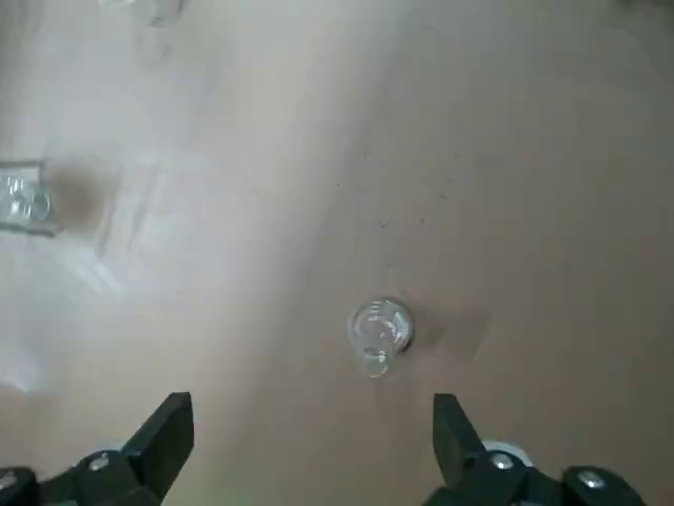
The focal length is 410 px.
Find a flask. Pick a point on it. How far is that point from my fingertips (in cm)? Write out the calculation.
Where the fingertips would meet: at (316, 397), depth ≈ 15.6 cm
Flask: at (379, 335), depth ≈ 57.7 cm
Ahead = object depth − fingertip depth = 57.7 − 15.6 = 42.1 cm
Right of the fingertips ≈ 6.7 cm
Down from the fingertips ≈ 6.0 cm
Straight-line distance = √(ahead² + right² + down²) = √(42.1² + 6.7² + 6.0²) = 43.0 cm
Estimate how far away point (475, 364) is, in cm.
56.2
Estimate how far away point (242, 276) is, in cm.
59.8
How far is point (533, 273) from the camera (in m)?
0.54
